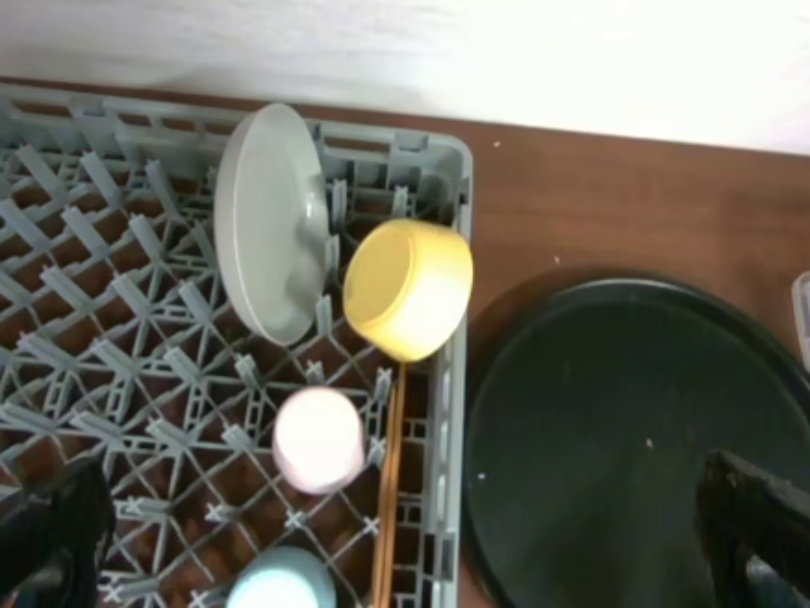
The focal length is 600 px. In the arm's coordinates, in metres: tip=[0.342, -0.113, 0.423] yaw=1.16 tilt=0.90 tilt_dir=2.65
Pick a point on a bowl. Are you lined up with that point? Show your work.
Bowl: at (408, 288)
Where the gripper would land if lowered vertically: (349, 542)
Error right in the picture ≈ 0.032 m
Error up in the picture ≈ 0.172 m
Picture right, in the arm's axes = (cos(yaw), sin(yaw)) = (cos(1.16), sin(1.16)) = (0.399, 0.917)
Picture up, in the arm's axes = (-sin(yaw), cos(yaw)) = (-0.917, 0.399)
Move = error right · picture right + error up · picture up = 0.032 · (0.399, 0.917) + 0.172 · (-0.917, 0.399) = (-0.145, 0.098) m
Target = tip + move = (0.342, -0.113) + (-0.145, 0.098) = (0.197, -0.015) m
Length of the move = √((-0.145)² + 0.098²) = 0.175 m
Lined up (within 0.02 m)? 0.175 ≥ 0.02, so no
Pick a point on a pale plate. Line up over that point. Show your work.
Pale plate: at (273, 219)
Where the gripper would land if lowered vertically: (349, 542)
Error right in the picture ≈ -0.075 m
Error up in the picture ≈ 0.234 m
Picture right, in the arm's axes = (cos(yaw), sin(yaw)) = (cos(1.16), sin(1.16)) = (0.399, 0.917)
Picture up, in the arm's axes = (-sin(yaw), cos(yaw)) = (-0.917, 0.399)
Move = error right · picture right + error up · picture up = -0.075 · (0.399, 0.917) + 0.234 · (-0.917, 0.399) = (-0.245, 0.025) m
Target = tip + move = (0.342, -0.113) + (-0.245, 0.025) = (0.097, -0.088) m
Length of the move = √((-0.245)² + 0.025²) = 0.246 m
Already lined up (within 0.02 m)? 0.246 ≥ 0.02, so no
